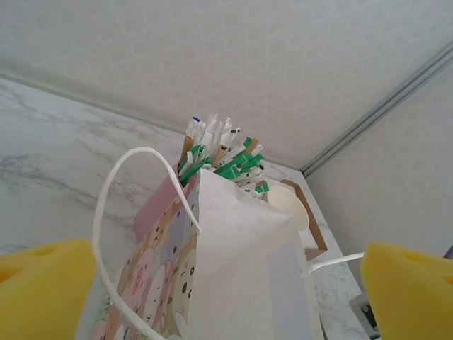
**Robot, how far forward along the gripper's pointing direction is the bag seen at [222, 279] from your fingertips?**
15.3 centimeters.

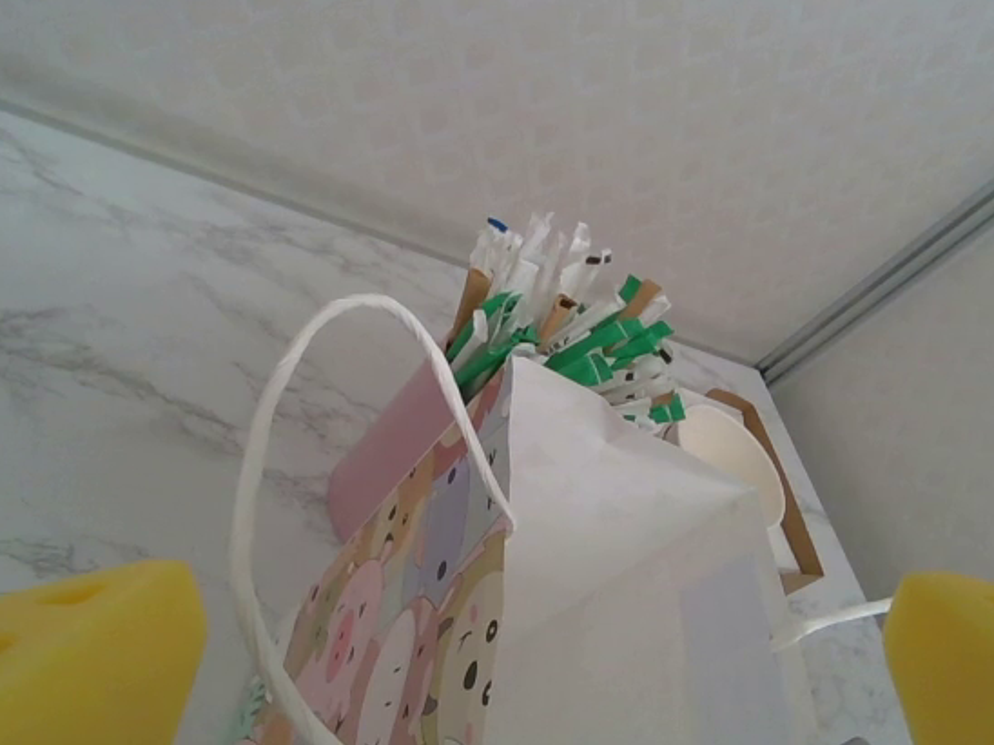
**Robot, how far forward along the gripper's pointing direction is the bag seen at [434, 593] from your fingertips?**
8.2 centimeters.

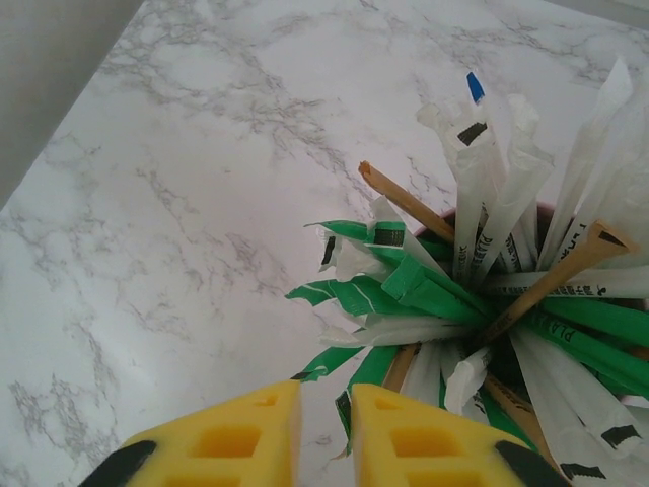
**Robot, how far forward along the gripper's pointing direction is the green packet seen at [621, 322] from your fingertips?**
3.6 centimeters.

